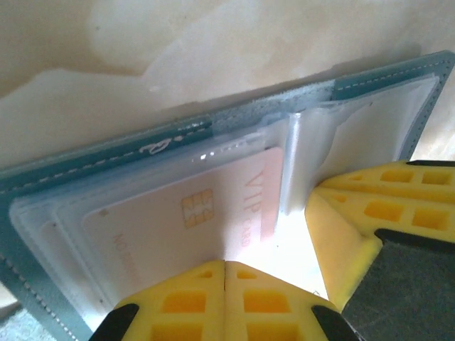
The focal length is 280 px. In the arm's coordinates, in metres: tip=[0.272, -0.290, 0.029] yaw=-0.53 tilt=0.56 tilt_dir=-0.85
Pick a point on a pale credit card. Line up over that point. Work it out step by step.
Pale credit card: pixel (215, 213)
Spot straight below the gripper: (216, 262)
Offset right in the image ≈ 0.001 m
Offset up in the image ≈ 0.022 m
Image right, in the arm's axes = (cos(yaw), sin(yaw)) = (cos(-0.53), sin(-0.53)) = (0.863, -0.506)
Image up, in the arm's axes = (-sin(yaw), cos(yaw)) = (0.506, 0.863)
Move = offset right * image right + offset up * image up = 0.001 * (0.863, -0.506) + 0.022 * (0.506, 0.863) = (0.012, 0.018) m
Goal = tip + move = (0.272, -0.290) + (0.012, 0.018) = (0.284, -0.272) m
Distance to move = sqrt(0.012^2 + 0.018^2) = 0.022 m
Lined up to begin with (within 0.02 m)? 0.022 >= 0.02, so no
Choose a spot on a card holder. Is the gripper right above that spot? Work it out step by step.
Card holder: pixel (315, 131)
Spot straight below the gripper: (216, 262)
Offset right in the image ≈ 0.038 m
Offset up in the image ≈ 0.040 m
Image right, in the arm's axes = (cos(yaw), sin(yaw)) = (cos(-0.53), sin(-0.53)) = (0.863, -0.506)
Image up, in the arm's axes = (-sin(yaw), cos(yaw)) = (0.506, 0.863)
Move = offset right * image right + offset up * image up = 0.038 * (0.863, -0.506) + 0.040 * (0.506, 0.863) = (0.053, 0.015) m
Goal = tip + move = (0.272, -0.290) + (0.053, 0.015) = (0.325, -0.275) m
Distance to move = sqrt(0.053^2 + 0.015^2) = 0.055 m
Lined up (within 0.02 m)? 0.055 >= 0.02, so no
